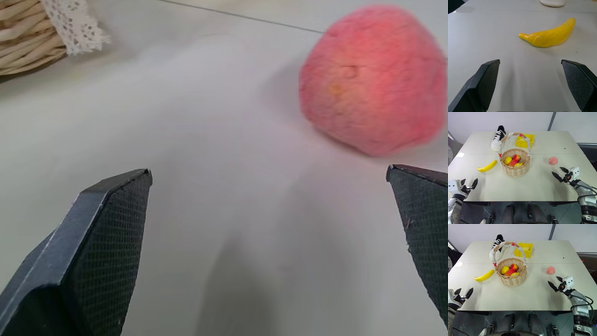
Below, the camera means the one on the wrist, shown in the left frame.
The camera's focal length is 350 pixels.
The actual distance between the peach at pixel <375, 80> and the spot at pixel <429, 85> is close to 2.1 centimetres.
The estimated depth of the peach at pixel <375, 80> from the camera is 13.5 centimetres.
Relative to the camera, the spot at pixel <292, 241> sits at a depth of 13.4 centimetres.
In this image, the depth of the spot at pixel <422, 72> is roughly 13.2 centimetres.
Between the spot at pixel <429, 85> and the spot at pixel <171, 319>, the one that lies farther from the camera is the spot at pixel <429, 85>.
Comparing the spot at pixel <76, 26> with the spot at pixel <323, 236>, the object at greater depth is the spot at pixel <76, 26>.
